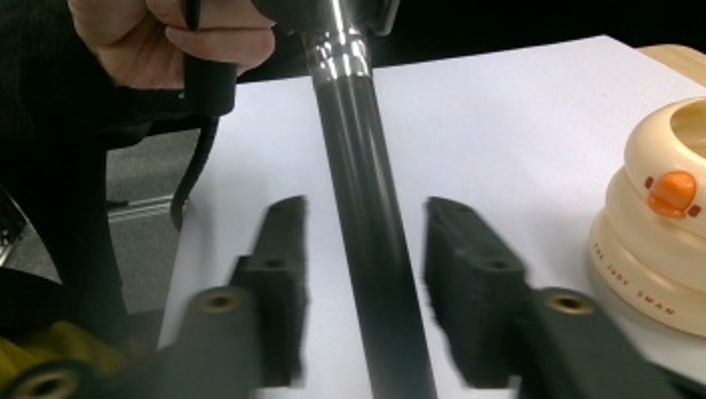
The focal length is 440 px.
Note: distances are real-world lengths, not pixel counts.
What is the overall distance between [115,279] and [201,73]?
15.56 inches

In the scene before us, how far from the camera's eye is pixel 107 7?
0.663ft

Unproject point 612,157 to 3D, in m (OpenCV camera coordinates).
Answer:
(0.214, -0.035, 0.370)

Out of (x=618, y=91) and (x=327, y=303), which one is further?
(x=618, y=91)

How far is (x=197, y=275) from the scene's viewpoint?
298 mm

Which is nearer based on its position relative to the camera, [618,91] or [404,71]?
[618,91]

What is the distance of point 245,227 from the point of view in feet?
1.096

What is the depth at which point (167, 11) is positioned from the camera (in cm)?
19.0

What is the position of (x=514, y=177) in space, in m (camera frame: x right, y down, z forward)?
(0.130, -0.018, 0.359)

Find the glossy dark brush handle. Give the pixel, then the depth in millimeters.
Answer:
[376,257], 87 millimeters

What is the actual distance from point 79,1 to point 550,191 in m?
0.328

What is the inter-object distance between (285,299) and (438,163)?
318 mm

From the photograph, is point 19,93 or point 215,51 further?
point 19,93

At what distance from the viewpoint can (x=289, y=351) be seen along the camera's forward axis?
0.080 meters

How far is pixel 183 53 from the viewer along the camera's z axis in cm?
21.8

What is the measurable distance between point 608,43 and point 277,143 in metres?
0.424

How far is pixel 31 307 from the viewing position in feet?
1.152

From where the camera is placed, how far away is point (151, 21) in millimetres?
223
